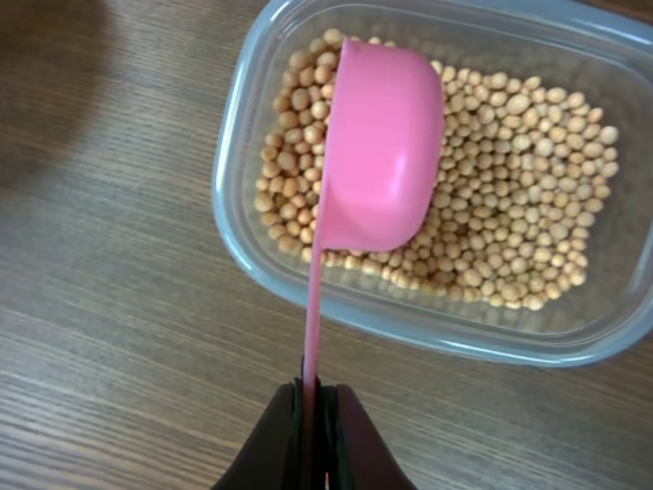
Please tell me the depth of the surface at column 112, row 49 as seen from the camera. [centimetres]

roughly 22.0 centimetres

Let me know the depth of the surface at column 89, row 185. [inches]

roughly 8.9 inches

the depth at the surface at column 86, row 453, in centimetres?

roughly 24.1 centimetres

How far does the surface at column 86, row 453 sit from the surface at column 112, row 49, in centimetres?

roughly 21.8 centimetres

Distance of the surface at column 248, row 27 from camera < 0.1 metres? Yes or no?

no

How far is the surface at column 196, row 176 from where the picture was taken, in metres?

roughly 0.223 metres

